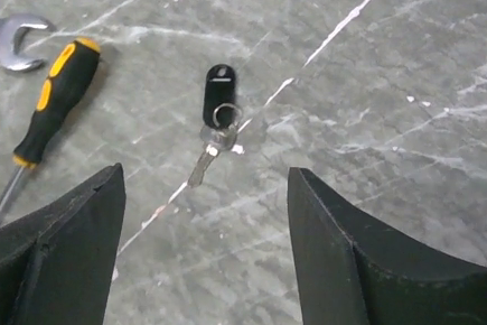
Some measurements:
Q1. If you swept your eyes down from the top edge of the picture, which of the black key fob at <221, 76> or the silver key at <217, 138> would you come to first?
A1. the black key fob

Q2. Ranked by vertical place in the image, with rank 1 nearest the top edge, which of the black key fob or the silver key at <217, 138> has the lower-numbered rank?
A2. the black key fob

